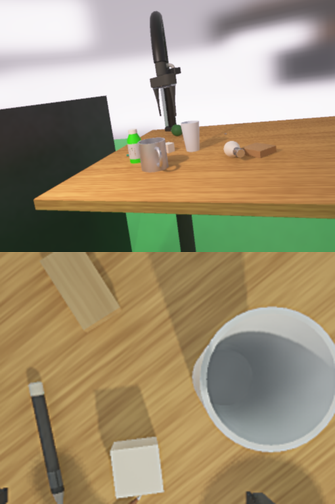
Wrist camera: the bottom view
What's the z-distance of the cube @ (137, 468) from the camera?
[A] 239 millimeters
[B] 522 millimeters
[C] 1139 millimeters
A
What's the depth of the block @ (80, 285) in this frame?
[A] 27 millimeters
[B] 56 millimeters
[C] 119 millimeters
[D] 250 millimeters
D
Need the farther of the cup @ (270, 379) and pixel (289, 350) from the camera.
[A] pixel (289, 350)
[B] the cup @ (270, 379)
B
